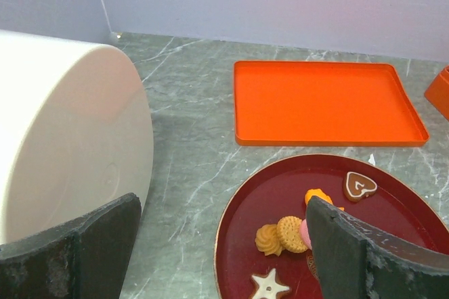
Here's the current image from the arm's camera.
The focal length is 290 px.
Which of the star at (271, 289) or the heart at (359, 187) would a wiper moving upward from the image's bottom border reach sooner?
The star
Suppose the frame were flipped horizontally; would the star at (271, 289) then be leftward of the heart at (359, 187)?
No
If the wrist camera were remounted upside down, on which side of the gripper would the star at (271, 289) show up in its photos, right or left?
Left
